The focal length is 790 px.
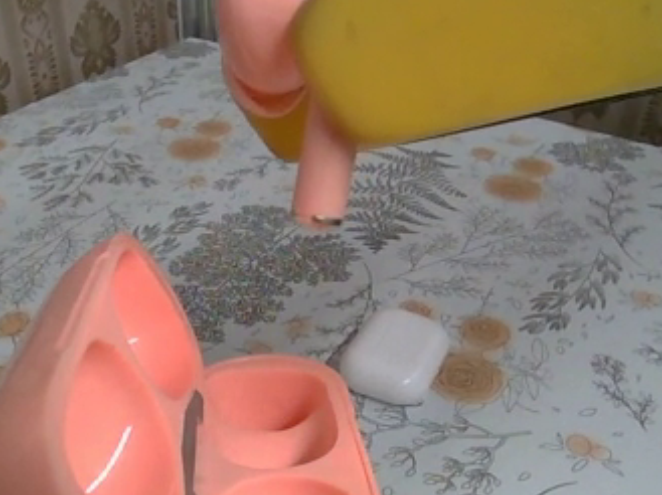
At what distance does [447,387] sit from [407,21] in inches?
12.91

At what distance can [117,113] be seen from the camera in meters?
0.663

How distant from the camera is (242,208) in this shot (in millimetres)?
533

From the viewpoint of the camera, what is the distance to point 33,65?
690 mm

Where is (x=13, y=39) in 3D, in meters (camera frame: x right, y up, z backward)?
(-0.269, 0.176, -0.666)

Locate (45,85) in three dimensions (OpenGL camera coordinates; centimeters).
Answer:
(-25.8, 14.5, -70.8)

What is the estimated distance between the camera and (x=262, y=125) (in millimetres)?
99

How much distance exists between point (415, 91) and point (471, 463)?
0.963 feet

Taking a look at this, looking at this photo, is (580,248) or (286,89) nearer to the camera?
(286,89)

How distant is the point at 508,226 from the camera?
1.737 feet

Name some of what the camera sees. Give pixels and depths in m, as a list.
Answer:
- small white case (399, 355): 0.380 m

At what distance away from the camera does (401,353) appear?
381 mm

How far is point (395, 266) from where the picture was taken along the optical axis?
1.580 ft

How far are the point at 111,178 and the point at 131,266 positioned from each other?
0.490 m

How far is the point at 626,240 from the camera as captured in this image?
52.1 centimetres

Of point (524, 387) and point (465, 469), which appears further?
point (524, 387)

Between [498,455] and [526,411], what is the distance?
0.116ft

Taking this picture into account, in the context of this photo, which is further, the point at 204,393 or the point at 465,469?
the point at 465,469
